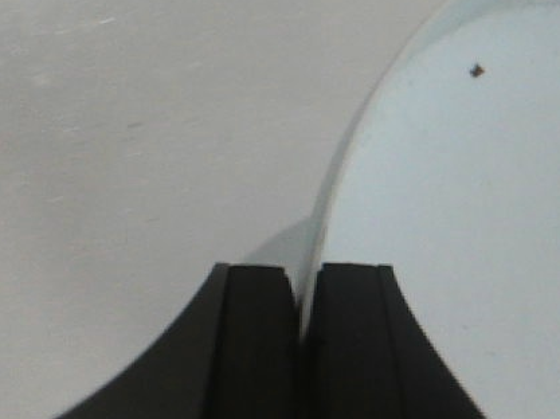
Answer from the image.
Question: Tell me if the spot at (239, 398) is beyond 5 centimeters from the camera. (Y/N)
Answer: Y

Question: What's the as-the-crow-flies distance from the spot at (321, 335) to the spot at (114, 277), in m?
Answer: Around 0.124 meters, point to point.

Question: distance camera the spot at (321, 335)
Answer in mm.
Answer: Estimated at 96 millimeters.

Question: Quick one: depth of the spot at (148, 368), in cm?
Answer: Looks like 8.6 centimeters.

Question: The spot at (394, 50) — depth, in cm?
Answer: Estimated at 25.6 centimeters.

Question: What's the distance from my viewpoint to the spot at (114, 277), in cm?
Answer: Estimated at 20.7 centimeters.

